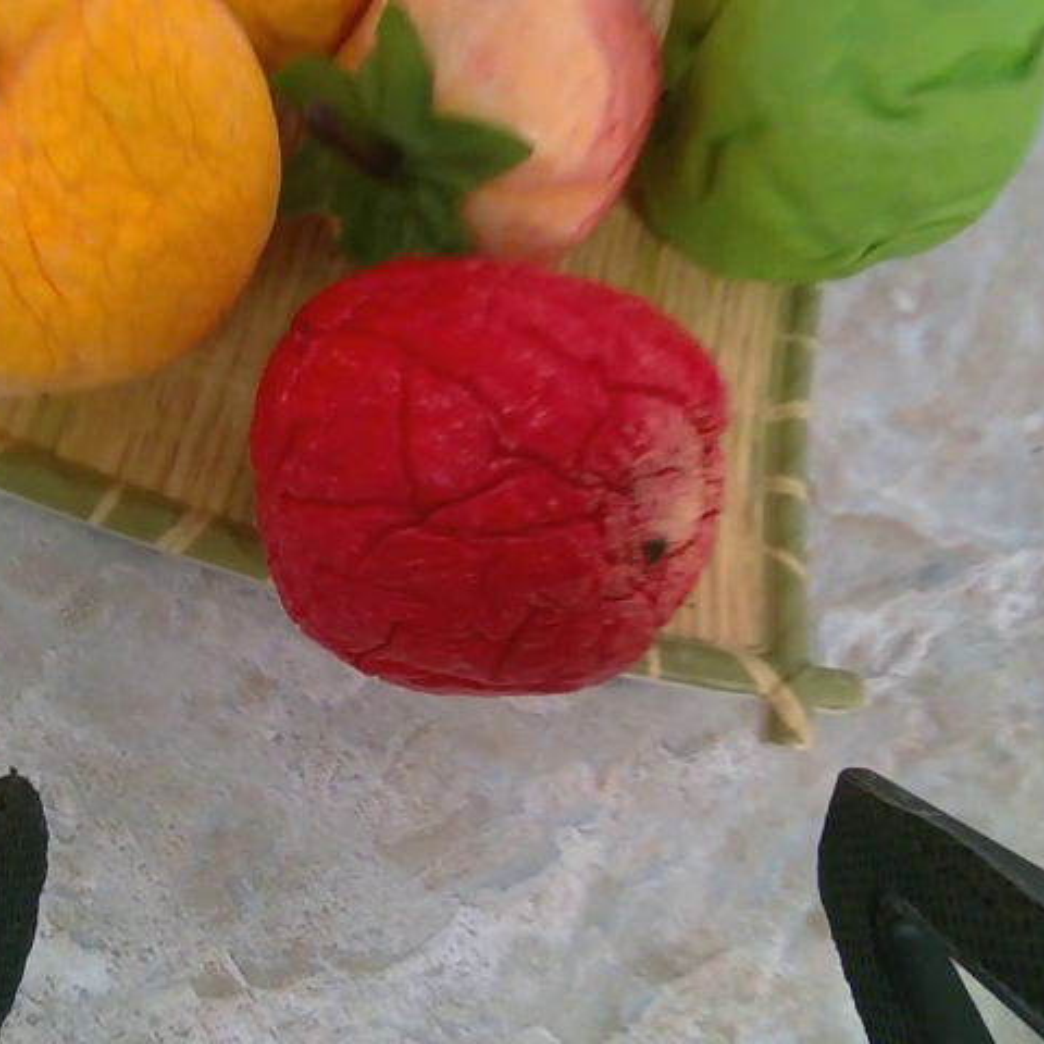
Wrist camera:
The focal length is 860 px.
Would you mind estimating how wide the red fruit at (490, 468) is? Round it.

7 cm

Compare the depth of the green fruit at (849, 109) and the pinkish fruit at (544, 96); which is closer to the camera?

The pinkish fruit

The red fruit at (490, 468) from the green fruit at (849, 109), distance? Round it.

10 cm

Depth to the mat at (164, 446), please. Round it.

15 cm

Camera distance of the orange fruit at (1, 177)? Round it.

9 cm

